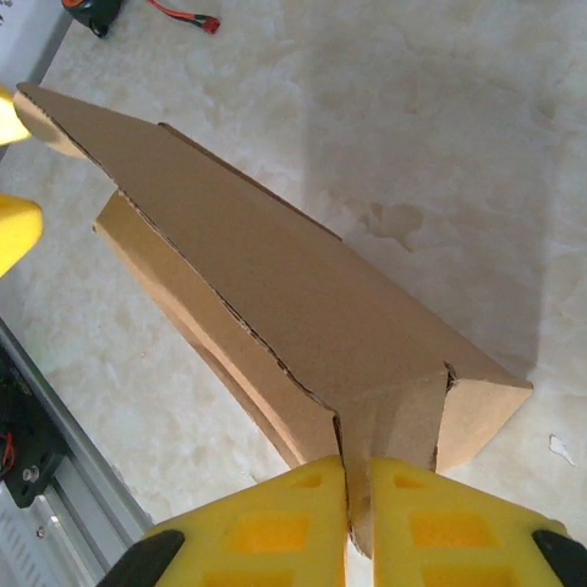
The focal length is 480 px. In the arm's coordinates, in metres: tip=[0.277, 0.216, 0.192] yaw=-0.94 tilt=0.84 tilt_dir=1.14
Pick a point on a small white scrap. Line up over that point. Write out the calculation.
Small white scrap: at (557, 445)
Spot straight below the gripper: (522, 444)
Offset right in the image ≈ 0.017 m
Offset up in the image ≈ -0.001 m
Image right, in the arm's axes = (cos(yaw), sin(yaw)) = (cos(-0.94), sin(-0.94)) = (0.590, -0.808)
Image up, in the arm's axes = (-sin(yaw), cos(yaw)) = (0.808, 0.590)
Move = offset right · image right + offset up · image up = 0.017 · (0.590, -0.808) + (-0.001) · (0.808, 0.590) = (0.009, -0.014) m
Target = tip + move = (0.277, 0.216) + (0.009, -0.014) = (0.286, 0.202) m
Distance to move = √(0.009² + (-0.014)²) = 0.017 m
Already lined up (within 0.02 m)? 0.017 < 0.02, so yes
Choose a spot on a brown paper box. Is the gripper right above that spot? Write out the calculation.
Brown paper box: at (336, 361)
Spot straight below the gripper: (522, 444)
Offset right in the image ≈ 0.000 m
Offset up in the image ≈ 0.021 m
Image right, in the arm's axes = (cos(yaw), sin(yaw)) = (cos(-0.94), sin(-0.94)) = (0.590, -0.808)
Image up, in the arm's axes = (-sin(yaw), cos(yaw)) = (0.808, 0.590)
Move = offset right · image right + offset up · image up = 0.000 · (0.590, -0.808) + 0.021 · (0.808, 0.590) = (0.017, 0.012) m
Target = tip + move = (0.277, 0.216) + (0.017, 0.012) = (0.294, 0.228) m
Distance to move = √(0.017² + 0.012²) = 0.021 m
Lined up (within 0.02 m)? 0.021 ≥ 0.02, so no
